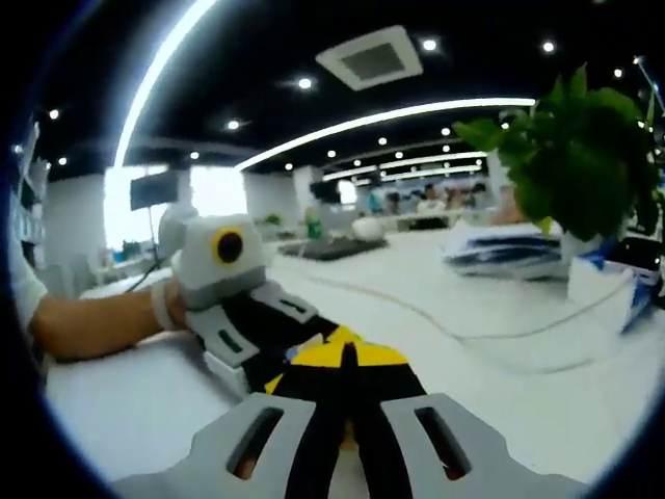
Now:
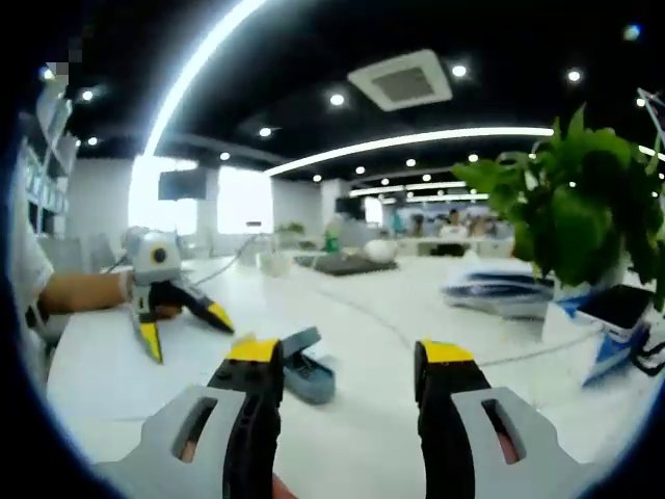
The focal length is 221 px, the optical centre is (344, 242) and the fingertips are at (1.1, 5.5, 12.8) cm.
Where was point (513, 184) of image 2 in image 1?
[522, 141]
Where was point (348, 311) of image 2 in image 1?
[351, 294]
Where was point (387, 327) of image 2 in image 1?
[403, 306]
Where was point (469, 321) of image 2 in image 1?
[486, 289]
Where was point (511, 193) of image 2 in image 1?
[522, 151]
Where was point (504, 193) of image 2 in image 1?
[513, 152]
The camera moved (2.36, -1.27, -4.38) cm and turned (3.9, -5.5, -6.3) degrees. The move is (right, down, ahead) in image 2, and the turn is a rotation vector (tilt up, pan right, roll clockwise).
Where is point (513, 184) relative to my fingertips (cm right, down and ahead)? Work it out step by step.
In image 1: (522, 141)
Lens distortion: too large to triangulate
Estimated depth ≈ 21.4 cm
Right of the camera ≈ 21.7 cm
Down from the camera ≈ -7.4 cm
Offset = (right, down, depth) - fingertips = (21.7, -7.4, 21.4) - (1.1, 5.5, 12.8) = (20.6, -12.9, 8.6) cm
Is that point where the fingertips would close? no
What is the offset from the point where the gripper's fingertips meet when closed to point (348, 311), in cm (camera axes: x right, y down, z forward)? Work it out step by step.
In image 1: (351, 294)
Lens distortion: small
With the camera's turn undone = (351, 294) rotated by (-3.9, 5.5, 6.3) degrees = (366, 312)
Parallax in x = 366 - 348 = 18 px
Pixels from centre = 366 - 344 = 22 px
Depth = (focal length · move right - pixels from centre · move ahead) / parallax = (221 · 2.36 - 22 · (-4.38)) / 18 = (521.56 - (-96.36)) / 18 = 617.92 / 18 = 34.3 cm
Right of the camera ≈ 0.7 cm
Down from the camera ≈ 11.1 cm
Offset = (right, down, depth) - fingertips = (0.7, 11.1, 34.3) - (1.1, 5.5, 12.8) = (-0.4, 5.6, 21.5) cm
Is that point where the fingertips would close? no
